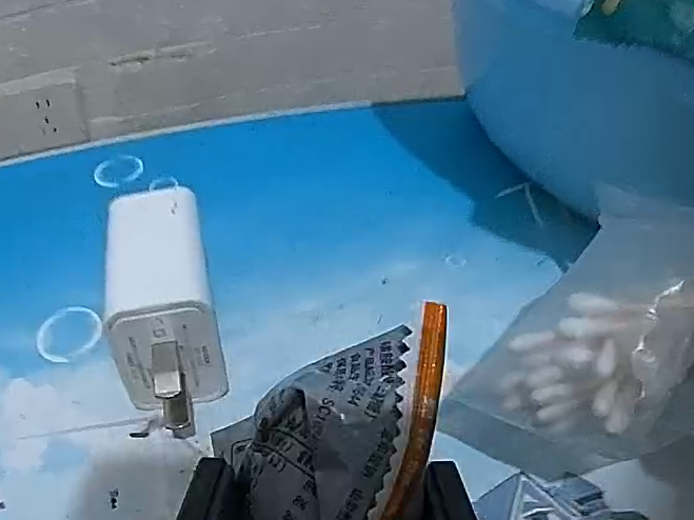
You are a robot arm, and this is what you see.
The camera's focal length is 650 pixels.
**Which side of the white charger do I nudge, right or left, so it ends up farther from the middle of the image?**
right

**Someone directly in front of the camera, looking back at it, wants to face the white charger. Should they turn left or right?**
right

